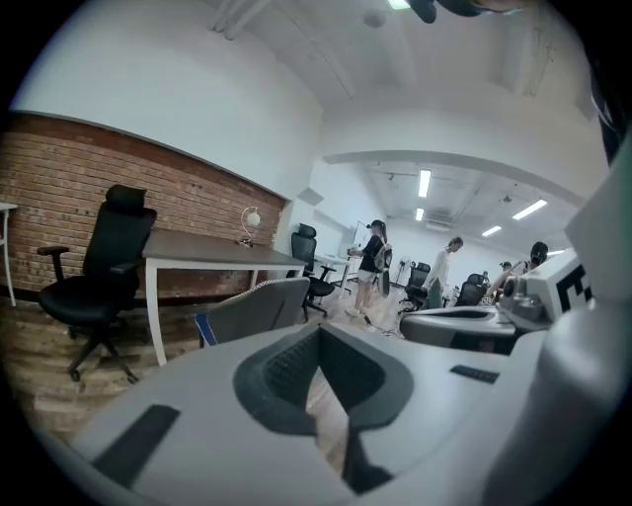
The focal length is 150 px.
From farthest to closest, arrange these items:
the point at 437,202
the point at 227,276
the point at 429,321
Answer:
1. the point at 437,202
2. the point at 227,276
3. the point at 429,321

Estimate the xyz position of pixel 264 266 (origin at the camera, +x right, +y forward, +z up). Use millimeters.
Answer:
(-353, 974, -101)

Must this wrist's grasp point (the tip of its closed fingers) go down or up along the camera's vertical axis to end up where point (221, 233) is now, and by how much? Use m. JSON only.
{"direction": "up", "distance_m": 0.233}

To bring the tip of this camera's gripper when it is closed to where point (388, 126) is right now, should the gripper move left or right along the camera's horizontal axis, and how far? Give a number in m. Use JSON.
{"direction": "right", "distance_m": 0.784}

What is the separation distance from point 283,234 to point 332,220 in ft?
4.12

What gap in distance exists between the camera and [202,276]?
50.52 inches

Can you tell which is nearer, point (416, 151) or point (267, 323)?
point (267, 323)

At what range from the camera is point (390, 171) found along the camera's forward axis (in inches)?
118.19

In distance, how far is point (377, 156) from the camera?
1448 millimetres

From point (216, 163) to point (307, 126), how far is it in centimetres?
135.1

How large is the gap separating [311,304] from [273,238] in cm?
100.0

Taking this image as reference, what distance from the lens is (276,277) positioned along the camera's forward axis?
187.6cm

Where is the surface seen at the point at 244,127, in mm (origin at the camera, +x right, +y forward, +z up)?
(-688, 1100, 1183)

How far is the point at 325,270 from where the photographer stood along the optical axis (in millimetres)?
2002

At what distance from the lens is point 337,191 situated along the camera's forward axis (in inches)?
102.86

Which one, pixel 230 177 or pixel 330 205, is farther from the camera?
pixel 330 205

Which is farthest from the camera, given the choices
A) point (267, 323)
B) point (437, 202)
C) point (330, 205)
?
point (437, 202)

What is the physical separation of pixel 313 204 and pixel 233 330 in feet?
6.21

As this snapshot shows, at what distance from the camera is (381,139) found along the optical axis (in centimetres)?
131.0

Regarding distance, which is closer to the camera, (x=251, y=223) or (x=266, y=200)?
(x=251, y=223)

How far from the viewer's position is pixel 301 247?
1.90 m

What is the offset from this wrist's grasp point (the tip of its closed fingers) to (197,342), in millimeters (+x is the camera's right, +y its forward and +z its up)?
(-902, 735, -636)

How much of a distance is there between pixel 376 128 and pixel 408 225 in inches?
188.42

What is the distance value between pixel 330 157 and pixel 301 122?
61.5 centimetres

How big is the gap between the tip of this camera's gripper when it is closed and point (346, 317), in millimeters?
2127

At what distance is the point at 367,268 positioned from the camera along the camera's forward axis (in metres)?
2.14

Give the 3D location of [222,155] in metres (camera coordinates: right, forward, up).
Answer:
(-0.825, 1.052, 0.845)
